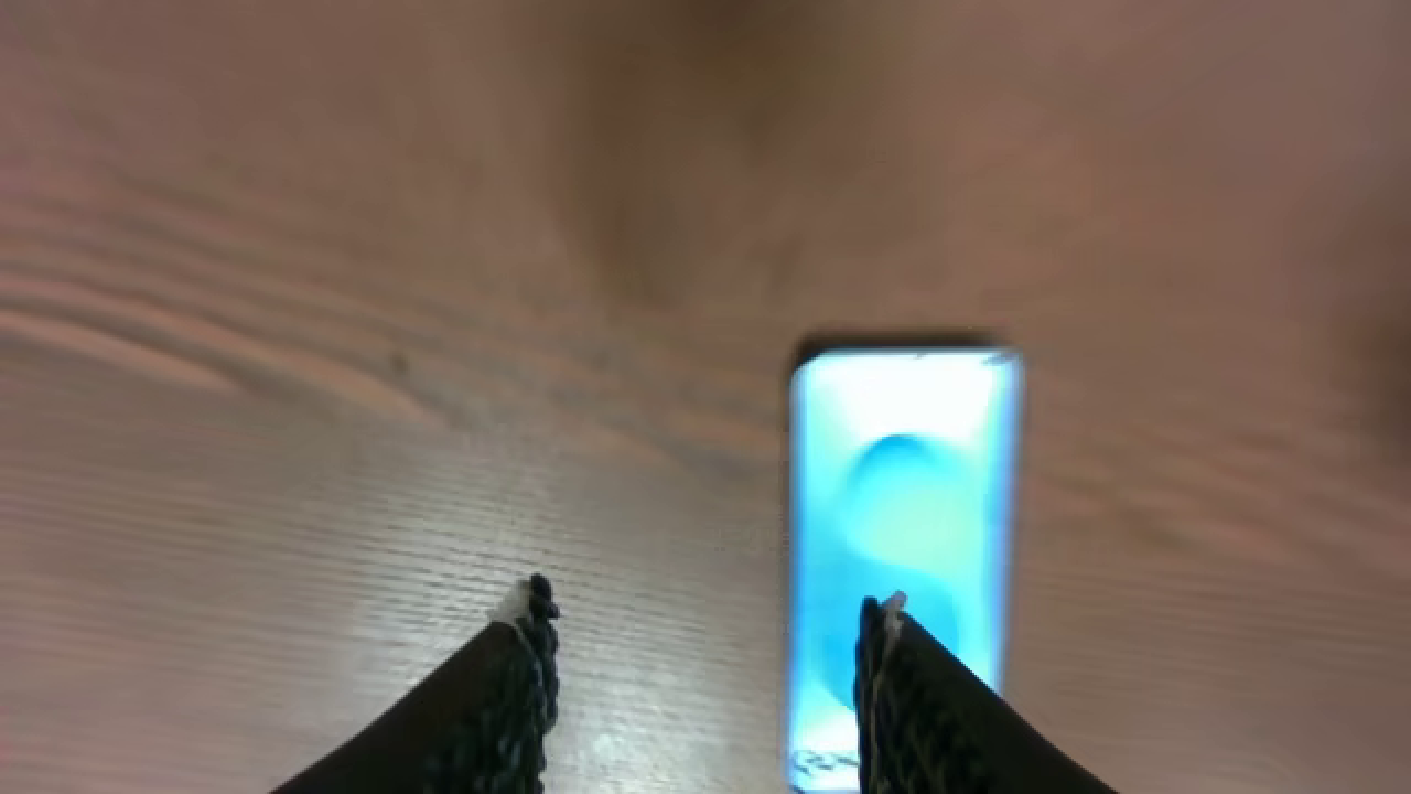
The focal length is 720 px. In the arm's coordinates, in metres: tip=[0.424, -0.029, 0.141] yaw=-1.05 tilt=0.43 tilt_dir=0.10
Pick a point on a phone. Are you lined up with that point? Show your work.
Phone: at (905, 404)
Going straight down, the gripper lands at: (629, 469)
Gap right in the picture ≈ 0.091 m
Gap up in the picture ≈ 0.022 m
Picture right, in the arm's axes = (cos(yaw), sin(yaw)) = (cos(-1.05), sin(-1.05)) = (0.498, -0.867)
Picture up, in the arm's axes = (-sin(yaw), cos(yaw)) = (0.867, 0.498)
Move = gap right × picture right + gap up × picture up = 0.091 × (0.498, -0.867) + 0.022 × (0.867, 0.498) = (0.064, -0.068) m
Target = tip + move = (0.424, -0.029) + (0.064, -0.068) = (0.488, -0.097) m
Length of the move = √(0.064² + (-0.068)²) = 0.093 m
Lined up (within 0.02 m)? 0.093 ≥ 0.02, so no
